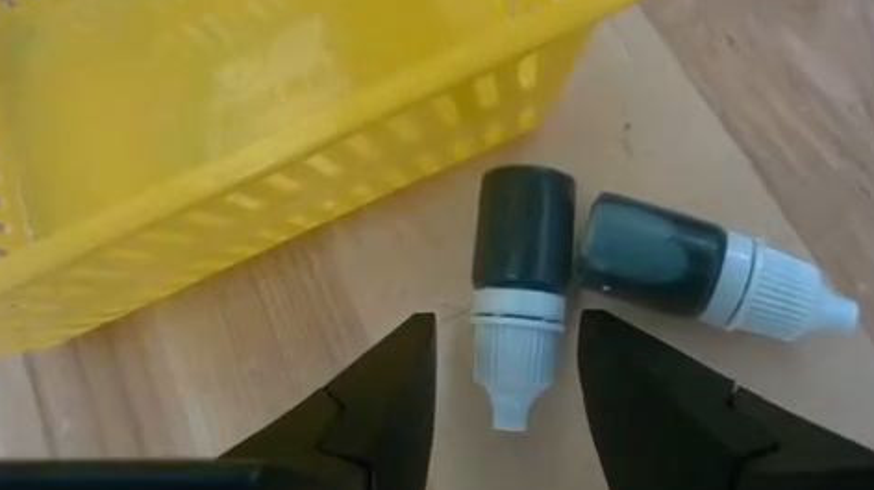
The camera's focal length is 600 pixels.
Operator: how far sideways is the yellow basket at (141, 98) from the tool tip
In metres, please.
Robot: left 0.091 metres
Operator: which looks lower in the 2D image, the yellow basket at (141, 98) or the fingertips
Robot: the fingertips
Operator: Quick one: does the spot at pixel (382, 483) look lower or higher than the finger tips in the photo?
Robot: lower
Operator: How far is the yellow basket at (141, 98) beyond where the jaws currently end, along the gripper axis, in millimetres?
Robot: approximately 57 millimetres
